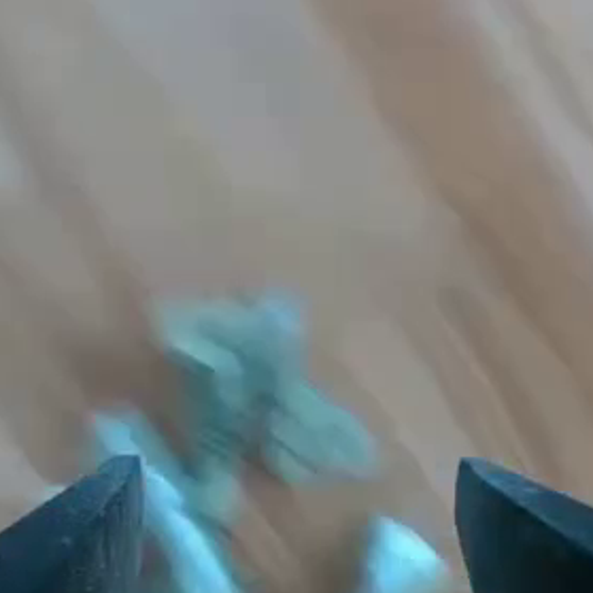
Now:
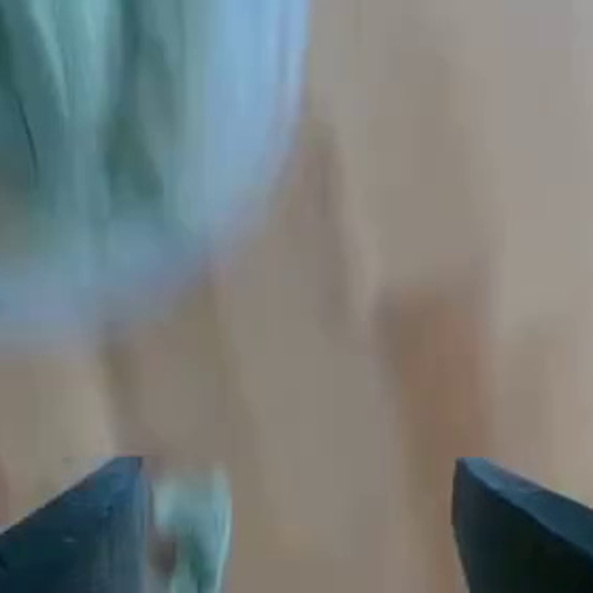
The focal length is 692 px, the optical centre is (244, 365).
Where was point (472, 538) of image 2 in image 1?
on the gripper
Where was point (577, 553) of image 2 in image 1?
on the gripper
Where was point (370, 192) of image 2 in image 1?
out of view
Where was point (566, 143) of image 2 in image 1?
out of view
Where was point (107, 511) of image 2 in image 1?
on the gripper
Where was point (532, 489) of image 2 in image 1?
on the gripper
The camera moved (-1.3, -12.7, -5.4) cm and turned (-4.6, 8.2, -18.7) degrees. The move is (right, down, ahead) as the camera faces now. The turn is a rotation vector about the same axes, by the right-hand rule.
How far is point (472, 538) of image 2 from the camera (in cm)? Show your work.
Same point in image 1: it moves with the camera, so can't triangulate
Estimated depth ≈ 9.8 cm
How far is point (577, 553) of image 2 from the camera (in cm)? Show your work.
Same point in image 1: it moves with the camera, so can't triangulate
Estimated depth ≈ 7.3 cm
